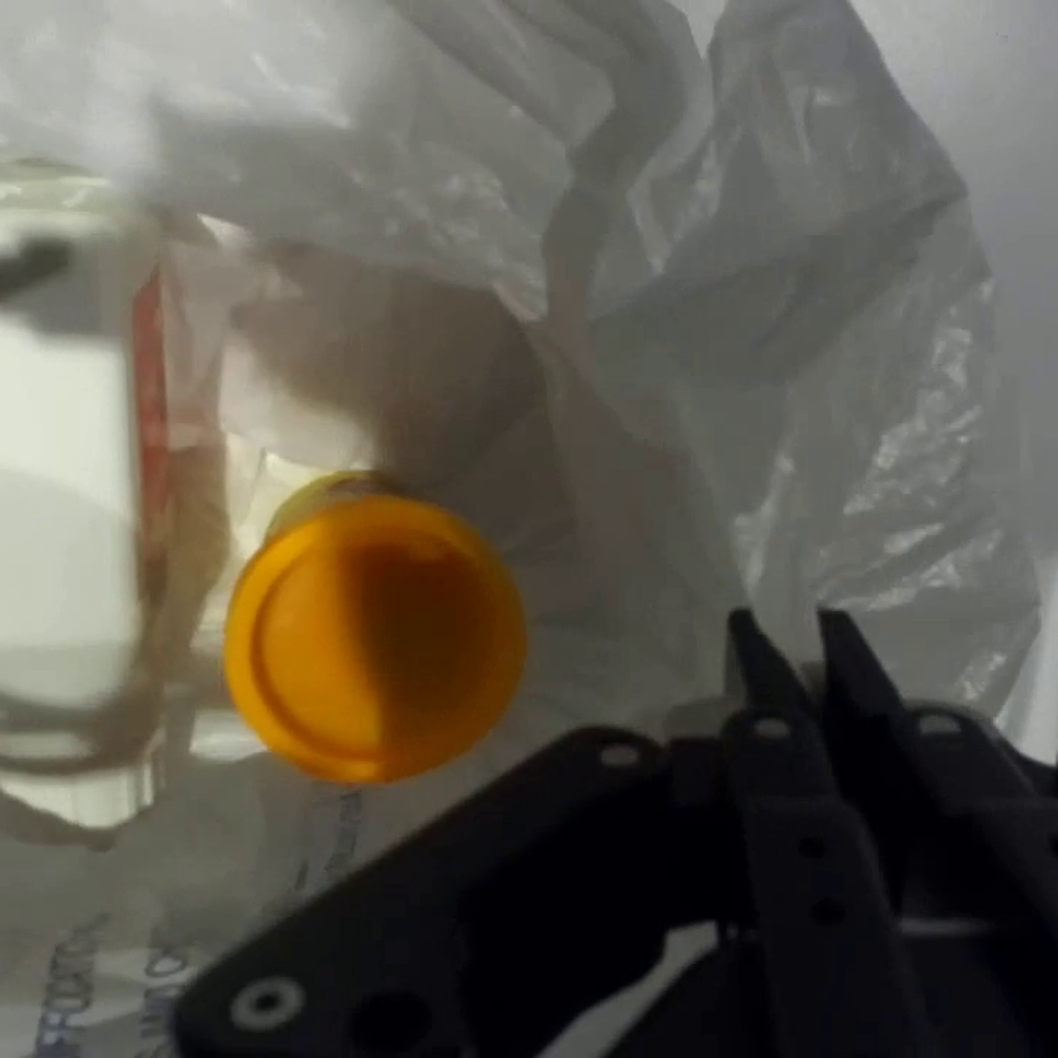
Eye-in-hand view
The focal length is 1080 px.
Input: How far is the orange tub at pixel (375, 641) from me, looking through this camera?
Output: About 183 mm.
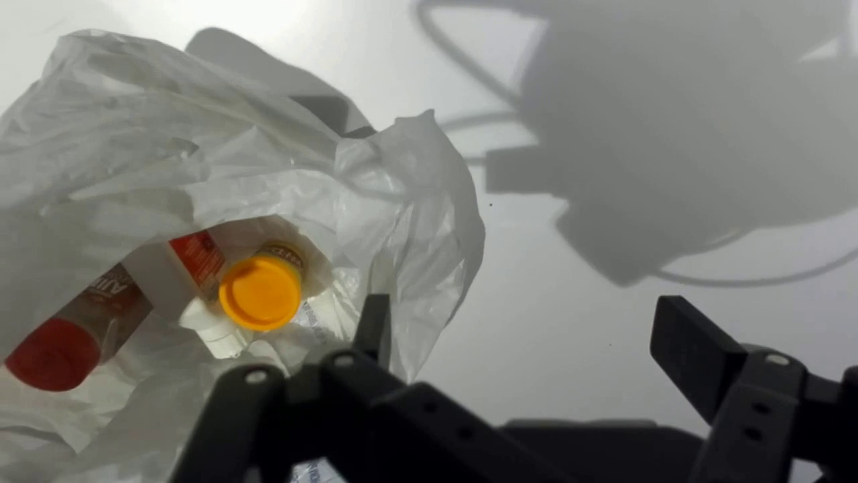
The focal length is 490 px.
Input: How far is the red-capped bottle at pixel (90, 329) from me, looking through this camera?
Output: About 282 mm.
